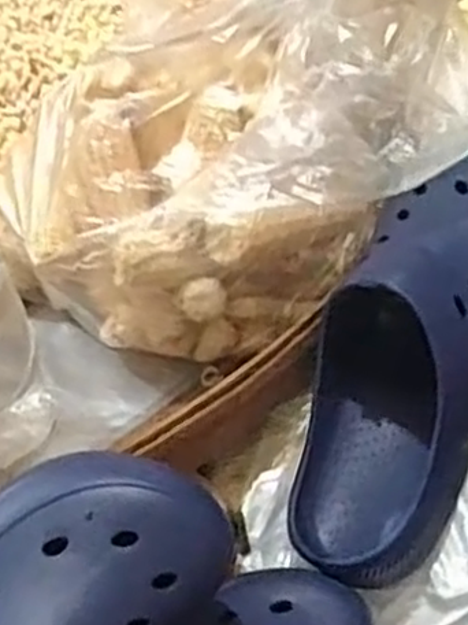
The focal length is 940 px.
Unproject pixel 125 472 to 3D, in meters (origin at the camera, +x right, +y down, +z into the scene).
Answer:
(-0.053, 0.078, 0.455)

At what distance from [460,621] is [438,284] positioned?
0.670 feet

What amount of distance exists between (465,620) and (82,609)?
0.254 meters

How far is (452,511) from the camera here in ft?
1.848

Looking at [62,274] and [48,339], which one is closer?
[62,274]

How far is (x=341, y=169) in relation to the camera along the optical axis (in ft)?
1.913

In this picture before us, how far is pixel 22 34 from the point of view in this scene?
3.018 feet

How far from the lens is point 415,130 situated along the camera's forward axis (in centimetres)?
61.3

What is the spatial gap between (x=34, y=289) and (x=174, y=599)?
0.342 m

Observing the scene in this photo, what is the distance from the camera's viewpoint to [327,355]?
57.4cm

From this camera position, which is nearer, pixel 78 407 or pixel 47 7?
pixel 78 407

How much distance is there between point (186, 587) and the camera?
0.444 m

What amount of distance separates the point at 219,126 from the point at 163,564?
0.308m

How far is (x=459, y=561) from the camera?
21.65 inches

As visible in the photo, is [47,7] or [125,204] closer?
[125,204]

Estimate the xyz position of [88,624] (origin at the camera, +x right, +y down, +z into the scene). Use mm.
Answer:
(-66, 142, 417)

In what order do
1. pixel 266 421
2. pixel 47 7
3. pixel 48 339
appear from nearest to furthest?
pixel 266 421 < pixel 48 339 < pixel 47 7

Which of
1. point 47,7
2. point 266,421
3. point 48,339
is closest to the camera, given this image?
point 266,421

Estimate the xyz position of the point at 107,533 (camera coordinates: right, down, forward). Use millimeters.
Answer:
(-59, 104, 434)

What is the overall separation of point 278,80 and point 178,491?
30.9 centimetres

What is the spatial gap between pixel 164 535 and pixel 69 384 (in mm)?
247

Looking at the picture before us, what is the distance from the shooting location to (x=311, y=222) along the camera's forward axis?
595 mm

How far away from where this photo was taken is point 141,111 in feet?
2.068
